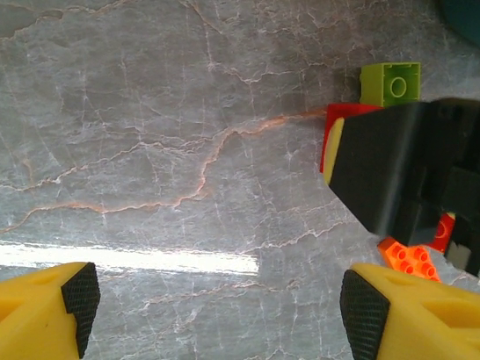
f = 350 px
Is it false that the orange lego @ (409, 257) sits left of the photo's centre? Answer in JSON.
=> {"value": "yes"}
Is 'go left' good advice for getting the gripper to the green lego @ (390, 82), judging by the camera view? Answer in JSON.
=> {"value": "no"}
If pixel rows were numbered from the bottom of the photo upward, which of the orange lego @ (409, 257) or the green lego @ (390, 82) would sit on a lower-numbered row? Answer in JSON.
=> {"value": "the orange lego"}
